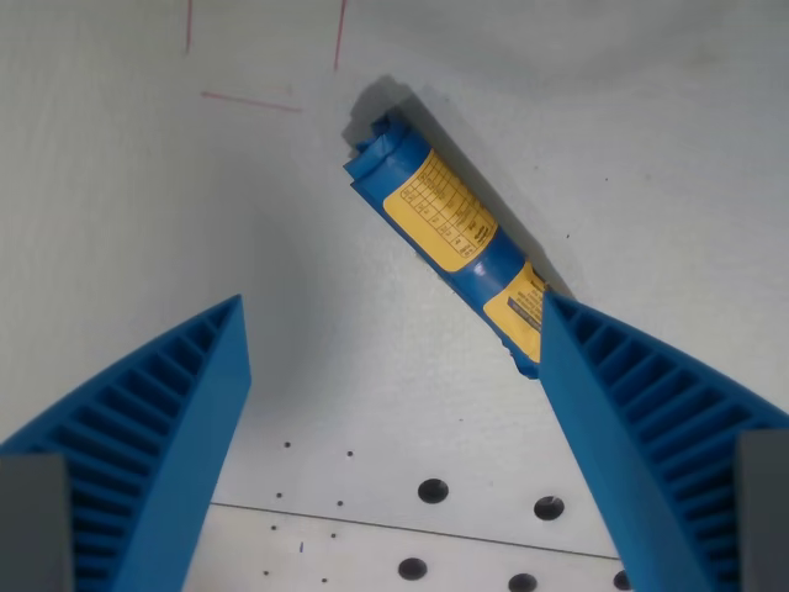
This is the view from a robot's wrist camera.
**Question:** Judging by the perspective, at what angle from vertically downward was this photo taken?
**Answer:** roughly 24 degrees

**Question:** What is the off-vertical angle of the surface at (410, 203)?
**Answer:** roughly 76 degrees

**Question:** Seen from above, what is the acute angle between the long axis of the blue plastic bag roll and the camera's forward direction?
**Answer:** roughly 38 degrees

